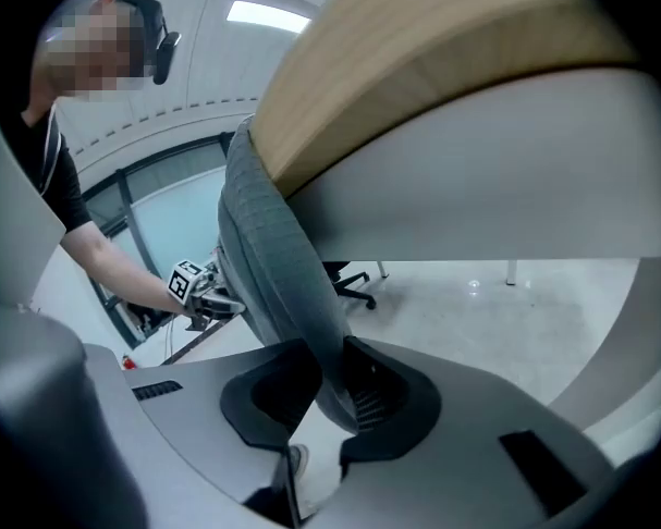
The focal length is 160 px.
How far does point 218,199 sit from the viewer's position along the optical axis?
2148 mm

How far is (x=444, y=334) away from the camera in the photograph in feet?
2.426

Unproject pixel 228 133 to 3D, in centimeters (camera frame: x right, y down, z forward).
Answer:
(-171.0, -216.3, 203.1)

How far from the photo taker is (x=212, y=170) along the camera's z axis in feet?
6.659

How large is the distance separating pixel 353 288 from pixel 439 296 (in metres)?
0.674

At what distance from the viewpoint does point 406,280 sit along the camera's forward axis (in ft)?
4.005

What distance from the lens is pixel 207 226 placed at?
2.091 metres

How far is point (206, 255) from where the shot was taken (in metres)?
2.103

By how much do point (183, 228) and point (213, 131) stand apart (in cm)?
157.9

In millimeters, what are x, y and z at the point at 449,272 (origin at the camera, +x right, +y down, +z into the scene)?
(894, 65, 1081)

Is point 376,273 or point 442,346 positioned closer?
point 442,346

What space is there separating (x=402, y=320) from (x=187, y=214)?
288.5cm

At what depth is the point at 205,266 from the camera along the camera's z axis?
78.83 inches

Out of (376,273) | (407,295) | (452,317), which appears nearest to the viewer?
(452,317)

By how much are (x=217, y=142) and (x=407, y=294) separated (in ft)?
11.300

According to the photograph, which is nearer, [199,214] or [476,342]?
[476,342]

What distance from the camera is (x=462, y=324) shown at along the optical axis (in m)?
0.722

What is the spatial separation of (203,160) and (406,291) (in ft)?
10.798

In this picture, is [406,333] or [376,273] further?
[376,273]

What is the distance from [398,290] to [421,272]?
266 mm

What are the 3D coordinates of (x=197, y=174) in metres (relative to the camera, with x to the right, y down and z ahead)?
(-2.005, -1.338, 1.899)

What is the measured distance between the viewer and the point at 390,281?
1284mm

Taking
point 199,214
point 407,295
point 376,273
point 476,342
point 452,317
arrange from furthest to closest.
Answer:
point 199,214, point 376,273, point 407,295, point 452,317, point 476,342
